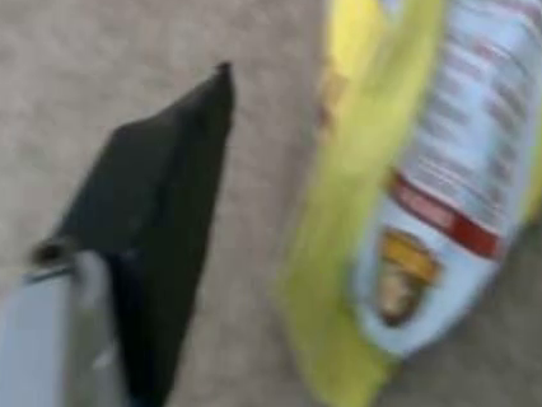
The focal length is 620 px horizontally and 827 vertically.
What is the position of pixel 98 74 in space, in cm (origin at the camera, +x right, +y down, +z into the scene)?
(-4.8, -2.8, 18.3)

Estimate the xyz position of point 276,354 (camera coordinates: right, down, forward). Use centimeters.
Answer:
(0.2, 2.6, 14.8)

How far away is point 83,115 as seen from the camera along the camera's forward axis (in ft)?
0.595

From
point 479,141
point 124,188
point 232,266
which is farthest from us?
point 232,266

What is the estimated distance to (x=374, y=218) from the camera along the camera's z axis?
126 millimetres

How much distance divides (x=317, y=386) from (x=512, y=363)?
4.2 cm

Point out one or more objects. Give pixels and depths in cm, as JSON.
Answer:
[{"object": "crumpled yellow wrapper", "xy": [453, 104], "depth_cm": 12.1}]

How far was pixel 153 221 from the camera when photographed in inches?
3.40

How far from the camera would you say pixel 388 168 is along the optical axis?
12.5 centimetres

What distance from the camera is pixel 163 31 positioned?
0.180 m

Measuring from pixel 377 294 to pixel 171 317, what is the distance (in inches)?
1.91

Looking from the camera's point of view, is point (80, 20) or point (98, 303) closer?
point (98, 303)

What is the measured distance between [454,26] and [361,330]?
2.03 inches

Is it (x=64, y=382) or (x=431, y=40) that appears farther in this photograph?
(x=431, y=40)

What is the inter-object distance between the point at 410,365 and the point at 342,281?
0.023 m

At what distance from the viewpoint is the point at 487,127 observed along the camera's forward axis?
0.120 meters

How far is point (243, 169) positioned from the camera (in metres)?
0.162

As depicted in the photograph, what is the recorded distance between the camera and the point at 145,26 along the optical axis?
182 millimetres
